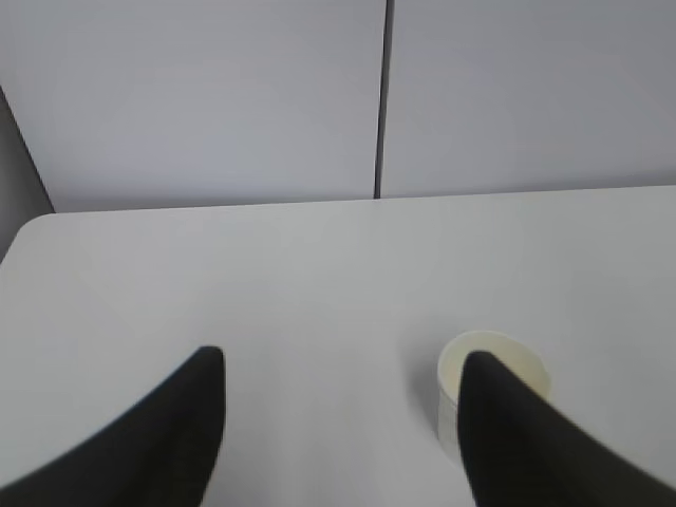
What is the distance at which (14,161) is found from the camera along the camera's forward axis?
23.00 inches

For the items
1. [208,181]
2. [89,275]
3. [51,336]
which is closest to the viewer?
[51,336]

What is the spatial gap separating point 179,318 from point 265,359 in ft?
0.32

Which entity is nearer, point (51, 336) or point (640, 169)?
point (51, 336)

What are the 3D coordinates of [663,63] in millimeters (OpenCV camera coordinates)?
(343, -182, 552)

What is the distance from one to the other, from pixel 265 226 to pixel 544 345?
12.18 inches

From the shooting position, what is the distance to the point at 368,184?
0.61 meters

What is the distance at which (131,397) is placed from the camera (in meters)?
0.42

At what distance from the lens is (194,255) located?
21.58 inches

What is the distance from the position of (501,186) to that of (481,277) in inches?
6.24

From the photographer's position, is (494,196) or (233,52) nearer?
(233,52)

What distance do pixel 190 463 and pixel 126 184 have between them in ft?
1.87

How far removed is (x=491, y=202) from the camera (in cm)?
61.3

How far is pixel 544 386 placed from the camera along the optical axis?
1.130 feet

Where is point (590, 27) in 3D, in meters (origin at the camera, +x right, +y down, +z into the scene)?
(0.251, -0.207, 0.520)

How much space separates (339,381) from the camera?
435mm

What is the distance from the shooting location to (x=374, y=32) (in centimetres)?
50.8
